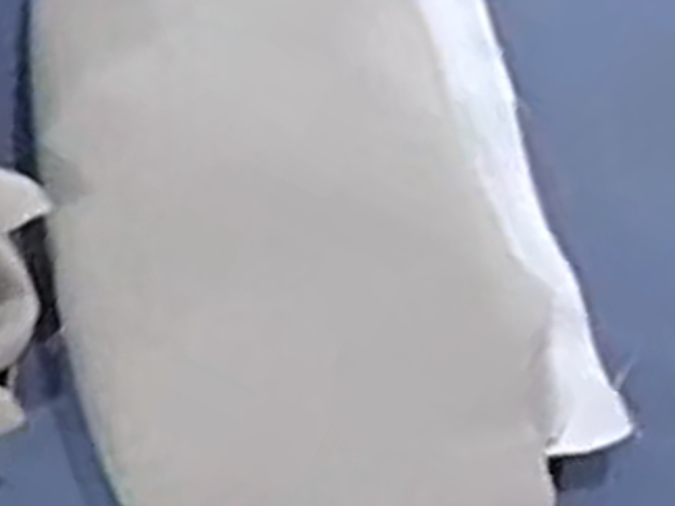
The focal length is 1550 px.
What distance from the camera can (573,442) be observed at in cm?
73.0

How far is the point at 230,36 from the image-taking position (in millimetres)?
813

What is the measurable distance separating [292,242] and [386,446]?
0.378ft

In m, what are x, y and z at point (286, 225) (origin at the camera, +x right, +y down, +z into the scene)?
(-0.025, -0.013, 0.764)

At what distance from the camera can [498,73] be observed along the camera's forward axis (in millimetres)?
848

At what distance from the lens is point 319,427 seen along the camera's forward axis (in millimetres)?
707

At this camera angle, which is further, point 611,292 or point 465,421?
point 611,292

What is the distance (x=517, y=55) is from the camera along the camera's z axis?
0.856 m

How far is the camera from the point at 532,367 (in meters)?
0.748

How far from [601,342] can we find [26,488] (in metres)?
0.290

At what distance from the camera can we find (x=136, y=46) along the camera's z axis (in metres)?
0.794

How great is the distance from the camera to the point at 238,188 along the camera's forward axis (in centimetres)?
76.6

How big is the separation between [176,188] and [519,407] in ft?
0.642

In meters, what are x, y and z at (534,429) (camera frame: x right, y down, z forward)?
(0.091, 0.082, 0.724)

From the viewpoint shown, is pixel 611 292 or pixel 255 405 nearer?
pixel 255 405

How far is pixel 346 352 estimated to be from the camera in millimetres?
735

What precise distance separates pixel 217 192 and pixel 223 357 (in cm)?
9.0

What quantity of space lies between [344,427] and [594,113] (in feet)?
0.796

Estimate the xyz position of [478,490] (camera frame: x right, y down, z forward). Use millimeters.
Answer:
(63, 107, 705)

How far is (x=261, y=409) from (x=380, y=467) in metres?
0.060
